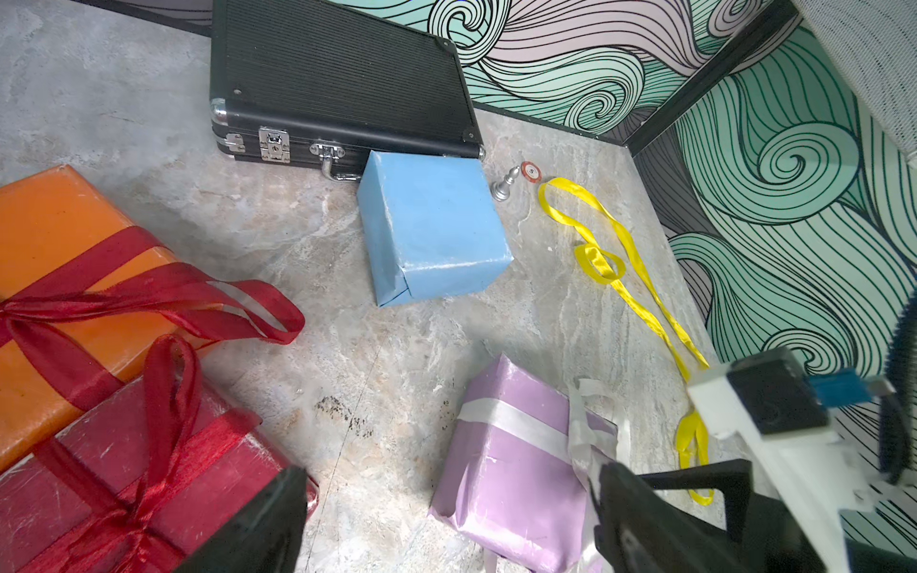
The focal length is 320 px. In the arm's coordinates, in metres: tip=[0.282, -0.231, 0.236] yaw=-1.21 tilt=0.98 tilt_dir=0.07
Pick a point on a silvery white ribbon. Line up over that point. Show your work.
Silvery white ribbon: at (571, 448)
Going straight down, the gripper lands at: (348, 464)
Error right in the image ~ 0.174 m
Error up in the image ~ 0.011 m
Image right, in the arm's axes = (cos(yaw), sin(yaw)) = (cos(-1.21), sin(-1.21)) = (0.353, -0.936)
Image up, in the arm's axes = (-sin(yaw), cos(yaw)) = (0.936, 0.353)
Move = error right * image right + error up * image up = 0.174 * (0.353, -0.936) + 0.011 * (0.936, 0.353) = (0.072, -0.159) m
Goal = tip + move = (0.282, -0.231) + (0.072, -0.159) = (0.354, -0.390) m
Length of the move = sqrt(0.072**2 + (-0.159)**2) = 0.175 m
Already lined up (within 0.02 m)? 0.175 >= 0.02, so no
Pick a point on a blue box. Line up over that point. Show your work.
Blue box: at (437, 247)
Going straight down, the gripper lands at: (348, 464)
Error right in the image ~ 0.048 m
Error up in the image ~ 0.176 m
Image right, in the arm's axes = (cos(yaw), sin(yaw)) = (cos(-1.21), sin(-1.21)) = (0.353, -0.936)
Image up, in the arm's axes = (-sin(yaw), cos(yaw)) = (0.936, 0.353)
Move = error right * image right + error up * image up = 0.048 * (0.353, -0.936) + 0.176 * (0.936, 0.353) = (0.182, 0.017) m
Goal = tip + move = (0.282, -0.231) + (0.182, 0.017) = (0.464, -0.214) m
Length of the move = sqrt(0.182**2 + 0.017**2) = 0.183 m
Already lined up (within 0.02 m)? 0.183 >= 0.02, so no
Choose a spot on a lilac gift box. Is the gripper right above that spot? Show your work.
Lilac gift box: at (511, 496)
Going straight down, the gripper lands at: (348, 464)
Error right in the image ~ 0.115 m
Error up in the image ~ -0.021 m
Image right, in the arm's axes = (cos(yaw), sin(yaw)) = (cos(-1.21), sin(-1.21)) = (0.353, -0.936)
Image up, in the arm's axes = (-sin(yaw), cos(yaw)) = (0.936, 0.353)
Move = error right * image right + error up * image up = 0.115 * (0.353, -0.936) + (-0.021) * (0.936, 0.353) = (0.021, -0.115) m
Goal = tip + move = (0.282, -0.231) + (0.021, -0.115) = (0.303, -0.346) m
Length of the move = sqrt(0.021**2 + (-0.115)**2) = 0.117 m
Lined up (within 0.02 m)? 0.117 >= 0.02, so no
